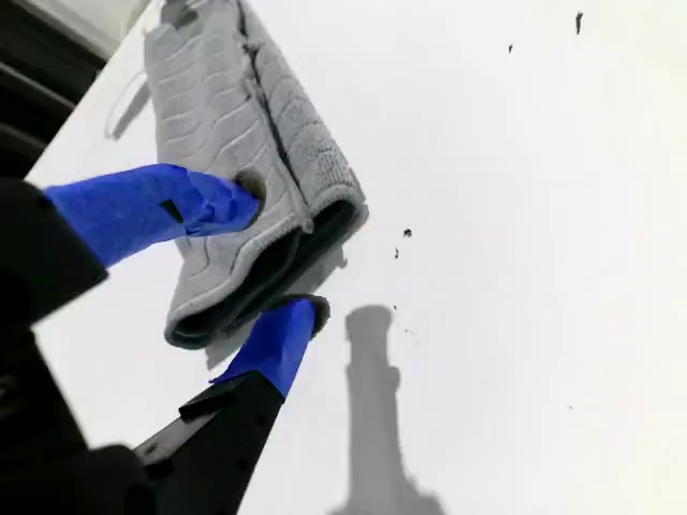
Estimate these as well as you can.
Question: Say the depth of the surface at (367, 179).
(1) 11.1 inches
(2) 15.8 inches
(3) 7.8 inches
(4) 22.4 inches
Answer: 3

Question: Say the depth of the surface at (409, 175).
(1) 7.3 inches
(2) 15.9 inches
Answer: 1

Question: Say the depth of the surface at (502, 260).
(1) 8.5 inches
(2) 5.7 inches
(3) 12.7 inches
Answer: 2

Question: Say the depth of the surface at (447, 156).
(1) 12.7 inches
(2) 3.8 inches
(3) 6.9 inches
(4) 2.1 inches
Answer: 3

